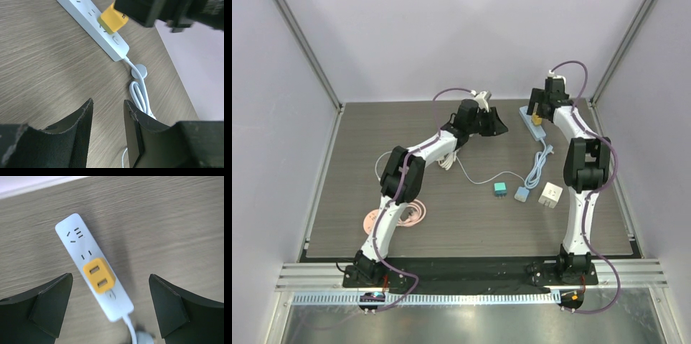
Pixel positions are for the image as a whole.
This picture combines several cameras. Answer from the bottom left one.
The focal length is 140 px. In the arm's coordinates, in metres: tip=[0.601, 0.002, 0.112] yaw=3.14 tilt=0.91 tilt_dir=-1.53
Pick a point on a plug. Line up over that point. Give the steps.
Plug: pixel (99, 276)
Where the gripper would land: (110, 275)
Gap right in the image ~ -0.013 m
Gap up in the image ~ 0.000 m
Image right, in the arm's axes = (cos(yaw), sin(yaw)) = (cos(3.14), sin(3.14)) = (-1.000, 0.002)
Image up, in the arm's axes = (-sin(yaw), cos(yaw)) = (-0.002, -1.000)
Move = gap right * image right + gap up * image up = -0.013 * (-1.000, 0.002) + 0.000 * (-0.002, -1.000) = (0.013, 0.000) m
Target = tip + move = (0.601, 0.002) + (0.013, 0.000) = (0.614, 0.002) m
Distance to move = sqrt(0.013**2 + 0.000**2) = 0.013 m
Already lined up (within 0.02 m)? 0.013 < 0.02, so yes
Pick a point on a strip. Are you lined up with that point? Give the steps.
Strip: pixel (74, 239)
Where the gripper would land: (110, 275)
Gap right in the image ~ -0.058 m
Gap up in the image ~ 0.051 m
Image right, in the arm's axes = (cos(yaw), sin(yaw)) = (cos(3.14), sin(3.14)) = (-1.000, 0.002)
Image up, in the arm's axes = (-sin(yaw), cos(yaw)) = (-0.002, -1.000)
Move = gap right * image right + gap up * image up = -0.058 * (-1.000, 0.002) + 0.051 * (-0.002, -1.000) = (0.058, -0.051) m
Target = tip + move = (0.601, 0.002) + (0.058, -0.051) = (0.659, -0.049) m
Distance to move = sqrt(0.058**2 + (-0.051)**2) = 0.077 m
Lined up (within 0.02 m)? 0.077 >= 0.02, so no
